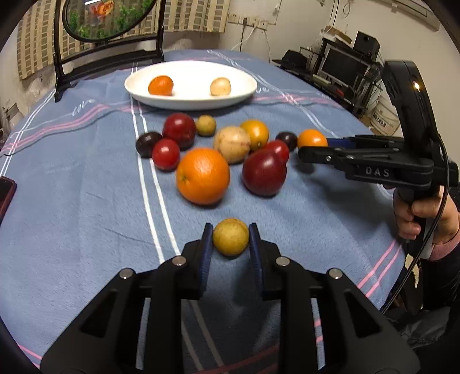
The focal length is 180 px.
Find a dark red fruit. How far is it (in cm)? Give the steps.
Position in the image: (264, 173)
Endpoints: (247, 189), (280, 157)
Apparent size = √((280 − 247)² + (189 − 157)²) = 46 px
True size ≈ 4.1 cm
Depth = focal length × true size ÷ apparent size = 180 × 4.1 ÷ 46 = 16.0 cm
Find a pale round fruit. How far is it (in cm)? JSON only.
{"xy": [220, 86], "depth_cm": 26.8}
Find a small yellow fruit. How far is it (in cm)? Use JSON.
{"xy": [231, 236], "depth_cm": 10.8}
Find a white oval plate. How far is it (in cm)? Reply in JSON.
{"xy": [189, 103], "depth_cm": 21.8}
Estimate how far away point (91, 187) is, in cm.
13.7
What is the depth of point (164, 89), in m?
0.245
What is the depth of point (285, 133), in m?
0.213
